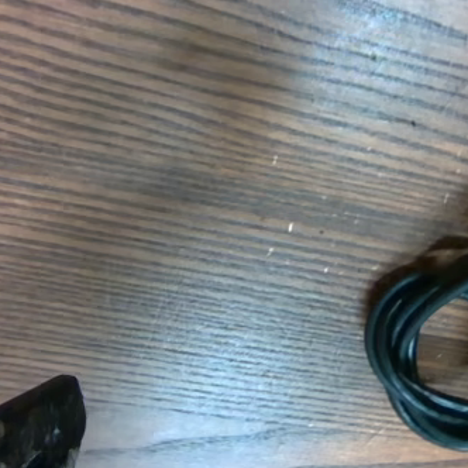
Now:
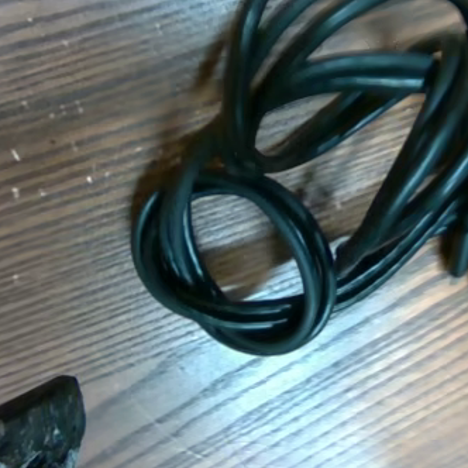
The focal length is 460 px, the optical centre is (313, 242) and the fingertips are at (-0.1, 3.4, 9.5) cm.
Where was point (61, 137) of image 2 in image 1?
[329, 232]
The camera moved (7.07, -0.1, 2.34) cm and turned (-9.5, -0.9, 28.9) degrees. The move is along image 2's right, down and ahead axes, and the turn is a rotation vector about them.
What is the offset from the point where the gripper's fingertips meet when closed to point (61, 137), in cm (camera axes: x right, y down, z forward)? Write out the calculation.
Same point in image 1: (329, 232)
Lens distortion: small
Corrected for the turn = (329, 232) rotated by (9.5, 0.9, -28.9) degrees = (310, 149)
Parallax in x = 310 - 61 = 249 px
Pixels from centre = 310 - 313 = -3 px
Depth = (focal length * move right - pixels from centre * move ahead) / parallax = (460 * 7.07 - (-3) * 2.34) / 249 = (3252.2 - (-7.02)) / 249 = 3259.22 / 249 = 13.1 cm
Right of the camera = (x - centre x) * depth / focal length = (61 - 313) * 13.1 / 460 = -7.2 cm
Down from the camera = (y - centre y) * depth / focal length = (137 - 242) * 13.1 / 460 = -3.0 cm
Offset = (right, down, depth) - fingertips = (-7.2, -3.0, 13.1) - (-0.1, 3.4, 9.5) = (-7.1, -6.4, 3.6) cm
Is that point where the fingertips would close? no
